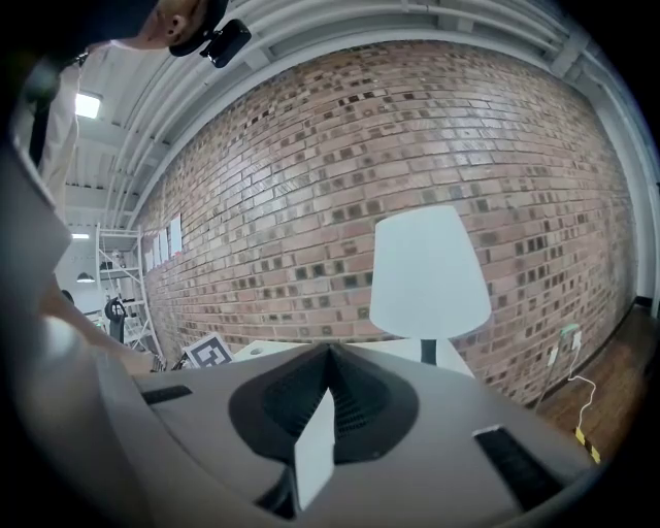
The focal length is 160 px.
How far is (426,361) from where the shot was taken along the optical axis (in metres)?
0.248

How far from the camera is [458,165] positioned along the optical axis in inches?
15.75

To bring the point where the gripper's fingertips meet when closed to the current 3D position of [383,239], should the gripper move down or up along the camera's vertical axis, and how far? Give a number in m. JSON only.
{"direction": "up", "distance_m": 0.092}

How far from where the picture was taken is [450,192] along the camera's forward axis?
42.1cm

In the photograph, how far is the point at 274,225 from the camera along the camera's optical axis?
0.612 m

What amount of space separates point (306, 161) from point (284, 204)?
0.657 feet

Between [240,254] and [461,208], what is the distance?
2.974 feet

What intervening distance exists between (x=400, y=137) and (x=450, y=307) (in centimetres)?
60.8

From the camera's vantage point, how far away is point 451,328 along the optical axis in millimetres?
149

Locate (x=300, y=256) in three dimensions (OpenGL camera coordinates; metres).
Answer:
(-0.109, 0.027, -0.586)

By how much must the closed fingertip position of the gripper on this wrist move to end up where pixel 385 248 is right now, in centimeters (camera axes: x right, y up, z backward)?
(9.7, 7.8, -13.5)

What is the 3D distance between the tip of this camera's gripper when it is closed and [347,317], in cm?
46.9

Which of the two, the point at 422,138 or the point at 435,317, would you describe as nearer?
the point at 435,317

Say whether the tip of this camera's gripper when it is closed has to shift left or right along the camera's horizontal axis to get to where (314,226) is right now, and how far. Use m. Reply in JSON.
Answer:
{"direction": "left", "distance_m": 0.049}

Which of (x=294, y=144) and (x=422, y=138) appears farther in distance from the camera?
(x=294, y=144)

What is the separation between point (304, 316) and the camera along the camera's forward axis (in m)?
0.595

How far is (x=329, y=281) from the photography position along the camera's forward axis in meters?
0.559

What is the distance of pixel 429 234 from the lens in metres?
0.188

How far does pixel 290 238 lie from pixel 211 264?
52.0 cm

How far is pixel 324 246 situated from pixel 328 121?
544 mm

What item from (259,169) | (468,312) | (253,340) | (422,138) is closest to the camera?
(468,312)

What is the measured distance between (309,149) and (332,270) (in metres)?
0.504

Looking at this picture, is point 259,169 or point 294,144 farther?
point 259,169

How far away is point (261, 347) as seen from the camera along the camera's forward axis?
1.944 feet

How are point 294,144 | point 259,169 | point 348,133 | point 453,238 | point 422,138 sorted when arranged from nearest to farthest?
point 453,238 < point 422,138 < point 348,133 < point 294,144 < point 259,169

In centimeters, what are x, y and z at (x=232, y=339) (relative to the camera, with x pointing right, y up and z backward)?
(-53.3, -42.1, -72.7)

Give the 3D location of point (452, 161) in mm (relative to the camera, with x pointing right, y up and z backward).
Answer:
(436, 362, -406)
